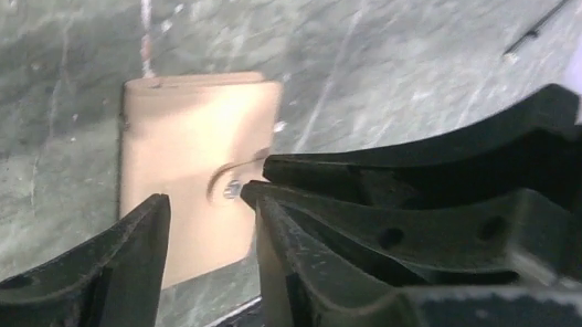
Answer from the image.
[request] From the fingertips, how far forward (along the gripper axis) is the wallet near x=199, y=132?
[reply] 4.8 centimeters or so.
[request] How far left or right of the fingertips is the wallet?
[reply] From here, 1.5 centimeters left.
